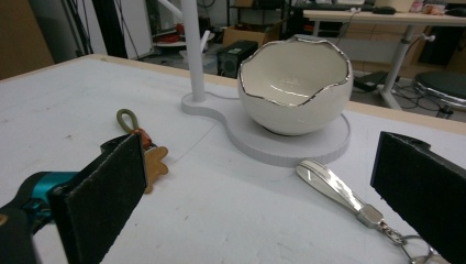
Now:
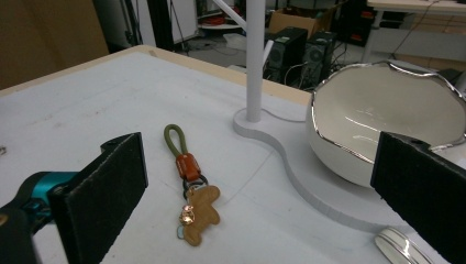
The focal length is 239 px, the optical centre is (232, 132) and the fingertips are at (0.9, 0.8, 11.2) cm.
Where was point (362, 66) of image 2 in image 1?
[278, 43]
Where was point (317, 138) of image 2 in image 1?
[245, 96]
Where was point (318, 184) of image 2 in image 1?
[253, 138]
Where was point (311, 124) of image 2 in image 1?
[240, 87]
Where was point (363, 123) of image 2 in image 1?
[285, 90]
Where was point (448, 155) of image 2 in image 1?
[334, 92]
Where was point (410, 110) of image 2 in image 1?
[316, 72]
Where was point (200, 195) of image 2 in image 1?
[150, 155]
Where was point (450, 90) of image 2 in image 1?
[336, 51]
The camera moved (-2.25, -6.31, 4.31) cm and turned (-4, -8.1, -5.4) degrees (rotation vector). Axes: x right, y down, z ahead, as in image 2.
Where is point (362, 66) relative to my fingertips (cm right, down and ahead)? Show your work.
Same point in image 1: (278, 43)
Lens distortion: small
Without the rotation = (278, 43) rotated by (4, 8.1, 5.4) degrees = (326, 26)
Shift in y = 26 - 66 = -40 px
Pixels from centre = 26 - 132 = -106 px
Depth = (focal length * move down - pixels from centre * move ahead) / shift = (239 * (-6.31) - (-106) * 4.31) / (-40) = (-1508.09 - (-456.86)) / (-40) = -1051.23 / (-40) = 26.3 cm
Right of the camera = (x - centre x) * depth / focal length = (362 - 232) * 26.3 / 239 = 14.3 cm
Down from the camera = (y - centre y) * depth / focal length = (66 - 132) * 26.3 / 239 = -7.3 cm
Offset = (right, down, depth) - fingertips = (14.3, -7.3, 26.3) - (0.9, 0.8, 11.2) = (13.4, -8.1, 15.1) cm
Between the fingers? no
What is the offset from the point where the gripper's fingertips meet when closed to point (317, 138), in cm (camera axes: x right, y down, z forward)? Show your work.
Same point in image 1: (245, 96)
Lens distortion: small
Without the rotation = (245, 96) rotated by (4, 8.1, 5.4) degrees = (284, 81)
Shift in y = 81 - 138 = -57 px
Pixels from centre = 81 - 132 = -51 px
Depth = (focal length * move down - pixels from centre * move ahead) / shift = (239 * (-6.31) - (-51) * 4.31) / (-57) = (-1508.09 - (-219.81)) / (-57) = -1288.28 / (-57) = 22.6 cm
Right of the camera = (x - centre x) * depth / focal length = (317 - 232) * 22.6 / 239 = 8.0 cm
Down from the camera = (y - centre y) * depth / focal length = (138 - 132) * 22.6 / 239 = 0.6 cm
Offset = (right, down, depth) - fingertips = (8.0, 0.6, 22.6) - (0.9, 0.8, 11.2) = (7.1, -0.2, 11.4) cm
Between the fingers? no
